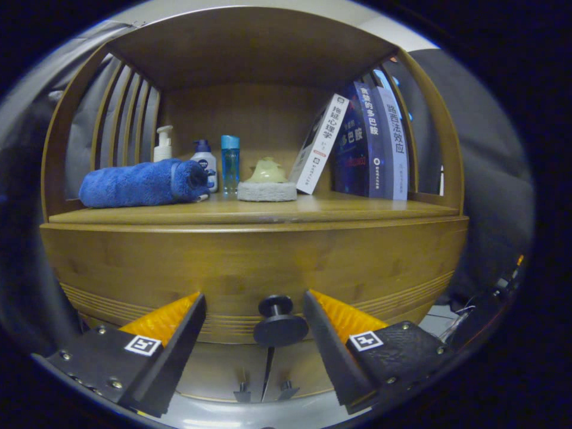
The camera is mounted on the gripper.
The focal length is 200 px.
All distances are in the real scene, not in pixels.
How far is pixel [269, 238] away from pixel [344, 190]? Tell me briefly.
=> Best guess: 12.8in.
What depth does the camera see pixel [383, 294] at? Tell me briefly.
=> Roughly 6.5in from the viewpoint.
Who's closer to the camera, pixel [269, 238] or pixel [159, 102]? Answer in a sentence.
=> Pixel [269, 238] sits closer.
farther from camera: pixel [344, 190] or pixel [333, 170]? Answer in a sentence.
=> That would be pixel [333, 170].
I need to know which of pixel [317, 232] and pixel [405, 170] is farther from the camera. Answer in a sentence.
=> I think pixel [405, 170].
